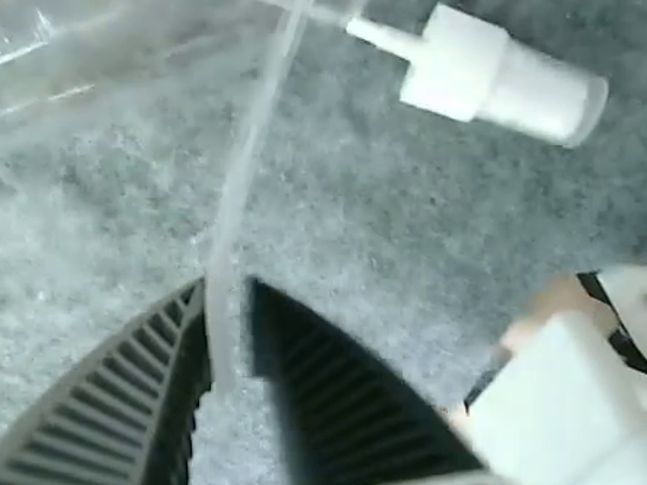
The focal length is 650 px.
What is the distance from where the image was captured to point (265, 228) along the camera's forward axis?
179 millimetres

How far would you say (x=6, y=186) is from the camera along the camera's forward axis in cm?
17.6

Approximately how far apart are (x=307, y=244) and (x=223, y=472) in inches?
3.50

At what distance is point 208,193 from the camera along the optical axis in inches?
6.92

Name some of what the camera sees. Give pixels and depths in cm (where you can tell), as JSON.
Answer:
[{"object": "uncapped clear bottle", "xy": [70, 32]}, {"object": "grey carpet", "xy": [432, 249], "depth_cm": 18.2}]

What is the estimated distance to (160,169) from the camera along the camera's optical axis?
0.568 feet

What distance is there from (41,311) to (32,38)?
80 mm

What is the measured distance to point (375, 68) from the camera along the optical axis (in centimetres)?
16.1

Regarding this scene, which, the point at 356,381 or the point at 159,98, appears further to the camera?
the point at 159,98

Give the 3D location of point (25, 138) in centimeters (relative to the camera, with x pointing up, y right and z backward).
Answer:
(2.8, -7.9, -17.0)

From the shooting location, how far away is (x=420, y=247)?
7.18 inches

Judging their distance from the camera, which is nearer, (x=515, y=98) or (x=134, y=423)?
(x=134, y=423)

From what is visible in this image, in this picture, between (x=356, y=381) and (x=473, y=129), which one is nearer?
(x=356, y=381)

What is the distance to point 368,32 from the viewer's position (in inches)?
6.00

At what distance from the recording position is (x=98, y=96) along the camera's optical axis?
6.49 inches

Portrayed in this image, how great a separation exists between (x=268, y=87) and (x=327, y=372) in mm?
84

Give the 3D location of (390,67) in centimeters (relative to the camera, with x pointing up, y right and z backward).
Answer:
(4.3, 1.6, -16.1)

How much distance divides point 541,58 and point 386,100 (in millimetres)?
37
